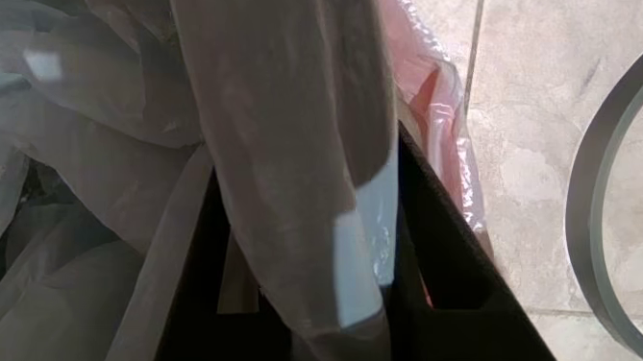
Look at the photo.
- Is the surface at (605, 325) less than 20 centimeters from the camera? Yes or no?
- No
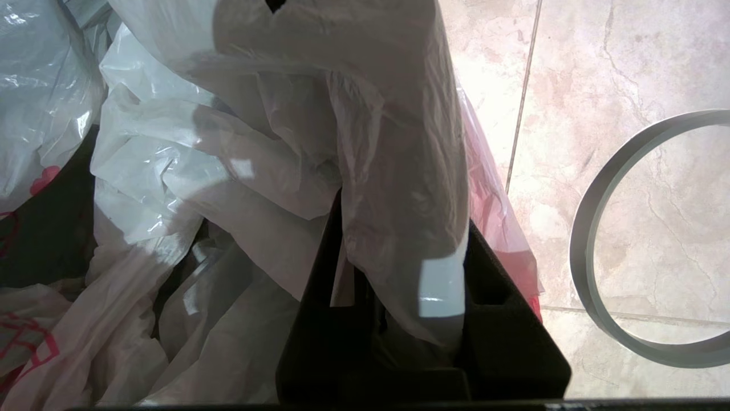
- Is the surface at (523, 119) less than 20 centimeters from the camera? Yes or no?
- No
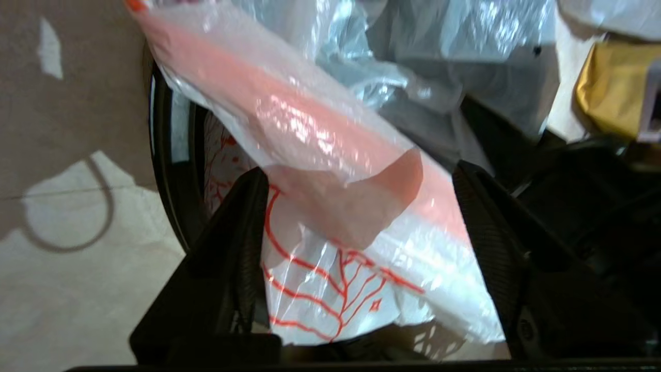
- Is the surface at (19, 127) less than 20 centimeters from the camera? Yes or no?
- No
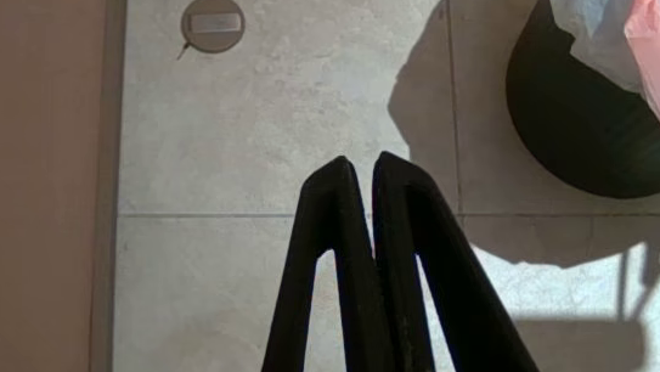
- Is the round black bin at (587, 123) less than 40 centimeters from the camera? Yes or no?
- No
